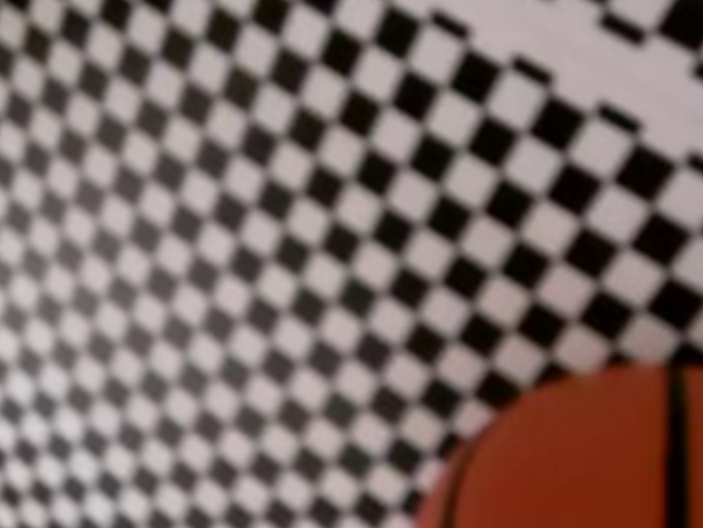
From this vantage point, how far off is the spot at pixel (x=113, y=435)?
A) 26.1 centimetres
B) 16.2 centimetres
B
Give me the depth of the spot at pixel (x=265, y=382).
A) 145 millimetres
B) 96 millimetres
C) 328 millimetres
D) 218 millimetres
A
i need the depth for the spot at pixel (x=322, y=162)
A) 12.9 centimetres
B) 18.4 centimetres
A
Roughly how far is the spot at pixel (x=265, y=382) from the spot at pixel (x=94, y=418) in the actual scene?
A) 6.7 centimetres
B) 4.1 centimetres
B
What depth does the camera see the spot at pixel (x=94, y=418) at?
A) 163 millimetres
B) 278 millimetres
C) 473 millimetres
A
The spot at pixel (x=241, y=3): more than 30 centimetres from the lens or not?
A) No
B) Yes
A
